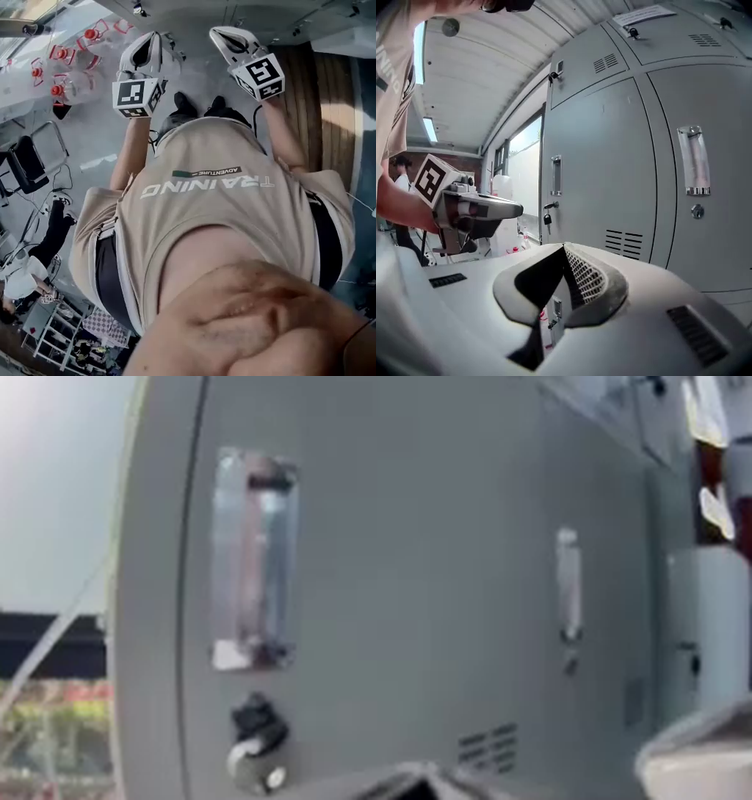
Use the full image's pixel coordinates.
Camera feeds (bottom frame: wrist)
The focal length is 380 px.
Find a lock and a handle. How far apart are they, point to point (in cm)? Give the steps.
Lock: pixel (259, 735), depth: about 15.2 cm
Handle: pixel (252, 559), depth: about 18.0 cm
Offset in the image plane: about 7.8 cm
Depth offset = 18.0 - 15.2 = 2.8 cm
Straight-line distance = sqrt(offset in the image plane^2 + depth offset^2) = sqrt(7.8^2 + 2.8^2) = 8.3 cm
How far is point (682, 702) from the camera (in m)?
0.525
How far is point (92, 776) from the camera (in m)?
0.626
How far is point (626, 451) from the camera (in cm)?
48.7
